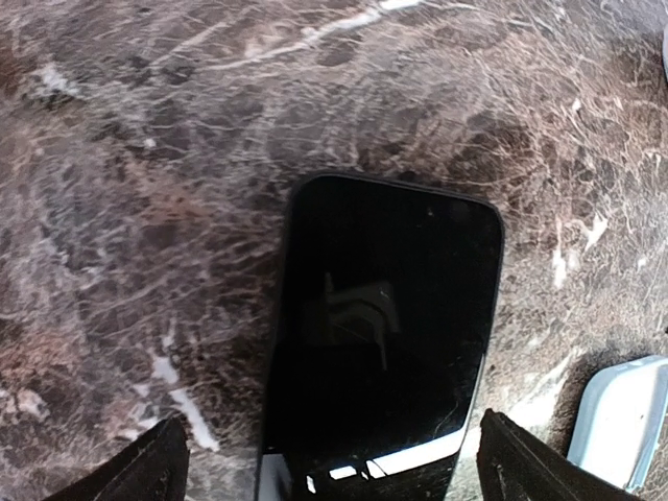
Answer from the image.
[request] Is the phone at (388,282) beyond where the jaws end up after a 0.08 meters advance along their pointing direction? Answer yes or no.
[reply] No.
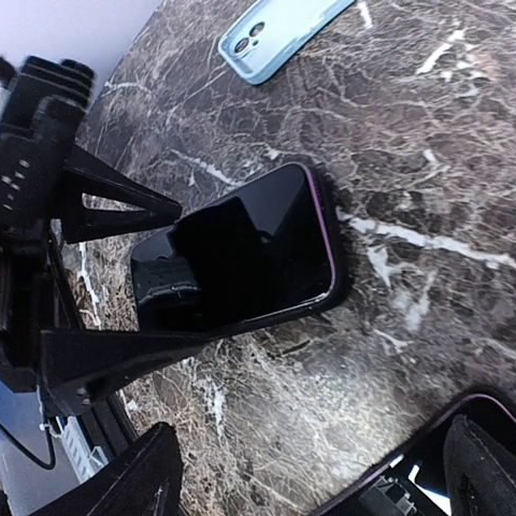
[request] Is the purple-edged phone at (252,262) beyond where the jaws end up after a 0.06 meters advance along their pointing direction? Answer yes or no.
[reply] Yes.
